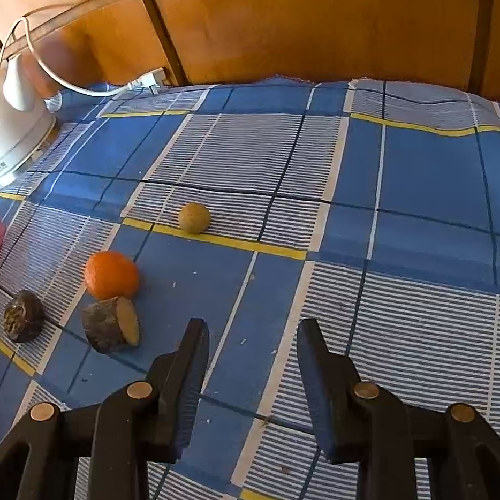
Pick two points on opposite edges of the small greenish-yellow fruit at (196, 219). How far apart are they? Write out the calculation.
Real span: about 2.6 cm
Endpoints: (179, 211), (209, 226)
Span in the image = sqrt((209 - 179)^2 + (226 - 211)^2) = 34 px
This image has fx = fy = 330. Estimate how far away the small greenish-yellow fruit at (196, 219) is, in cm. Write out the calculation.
Distance = focal length * real span / span in the image = 330 * 2.6 / 34 = 25.2 cm
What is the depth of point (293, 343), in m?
0.189
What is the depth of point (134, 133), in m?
0.357
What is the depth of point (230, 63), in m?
0.378
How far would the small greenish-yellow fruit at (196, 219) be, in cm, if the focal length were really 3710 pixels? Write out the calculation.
Distance = focal length * real span / span in the image = 3710 * 2.6 / 34 = 283.7 cm
